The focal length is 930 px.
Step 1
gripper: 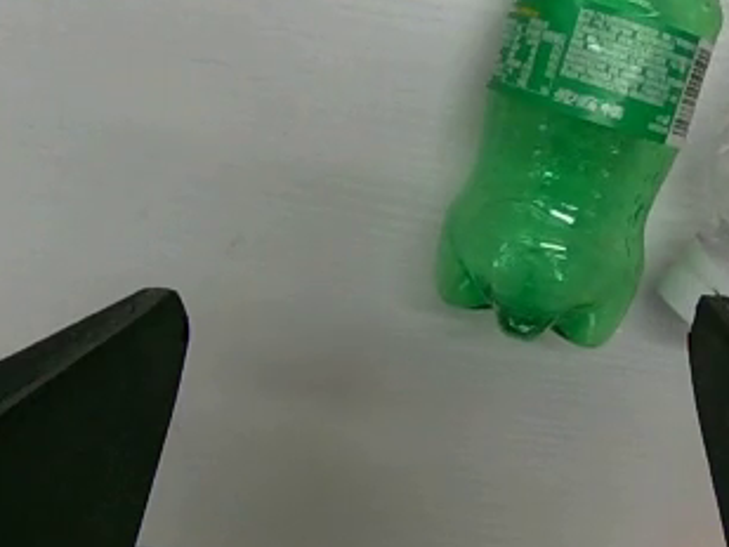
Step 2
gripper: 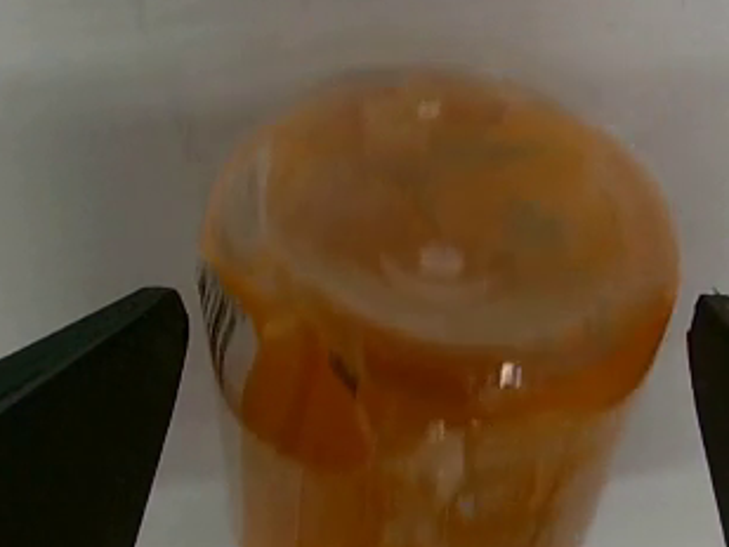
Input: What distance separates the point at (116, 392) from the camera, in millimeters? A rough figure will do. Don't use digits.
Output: one hundred twenty-nine millimetres
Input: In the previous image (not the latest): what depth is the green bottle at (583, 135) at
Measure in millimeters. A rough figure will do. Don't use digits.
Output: two hundred forty-nine millimetres
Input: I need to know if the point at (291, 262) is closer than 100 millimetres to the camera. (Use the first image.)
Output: no
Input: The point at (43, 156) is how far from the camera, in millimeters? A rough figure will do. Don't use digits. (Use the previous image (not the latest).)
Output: three hundred twenty-one millimetres
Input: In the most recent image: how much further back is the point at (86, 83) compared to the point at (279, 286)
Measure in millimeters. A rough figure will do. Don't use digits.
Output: thirty-three millimetres
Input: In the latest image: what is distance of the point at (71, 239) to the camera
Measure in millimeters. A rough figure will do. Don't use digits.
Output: one hundred seventy-six millimetres
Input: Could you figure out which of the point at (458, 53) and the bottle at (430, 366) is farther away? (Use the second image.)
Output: the point at (458, 53)
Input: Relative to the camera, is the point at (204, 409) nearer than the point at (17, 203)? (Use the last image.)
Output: no
